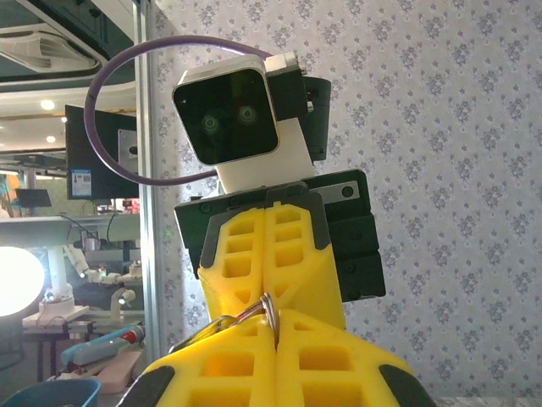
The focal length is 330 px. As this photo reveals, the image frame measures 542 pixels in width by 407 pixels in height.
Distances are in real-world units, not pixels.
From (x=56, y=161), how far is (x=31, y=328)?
4102 mm

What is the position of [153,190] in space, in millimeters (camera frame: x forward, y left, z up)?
(776, 278, 32)

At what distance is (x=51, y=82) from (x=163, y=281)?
4.061 meters

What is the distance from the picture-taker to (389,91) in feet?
2.468

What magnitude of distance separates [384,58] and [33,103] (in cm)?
496.8

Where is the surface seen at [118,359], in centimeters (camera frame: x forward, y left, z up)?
(86.0, 40.2, -40.9)

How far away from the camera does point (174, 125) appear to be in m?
0.788

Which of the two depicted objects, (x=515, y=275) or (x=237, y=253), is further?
(x=515, y=275)

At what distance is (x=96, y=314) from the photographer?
1.213m

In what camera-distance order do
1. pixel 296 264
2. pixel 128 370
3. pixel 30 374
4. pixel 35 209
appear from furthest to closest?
pixel 35 209 > pixel 30 374 > pixel 128 370 > pixel 296 264

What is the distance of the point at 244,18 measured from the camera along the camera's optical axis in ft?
2.517

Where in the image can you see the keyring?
[269, 308]

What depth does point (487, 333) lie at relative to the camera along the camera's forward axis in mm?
739

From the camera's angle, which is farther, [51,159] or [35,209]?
[51,159]

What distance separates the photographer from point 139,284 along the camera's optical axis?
1.216 metres

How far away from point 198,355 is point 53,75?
4644 millimetres

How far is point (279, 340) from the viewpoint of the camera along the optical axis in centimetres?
7.4

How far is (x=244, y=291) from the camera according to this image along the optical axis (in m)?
0.112
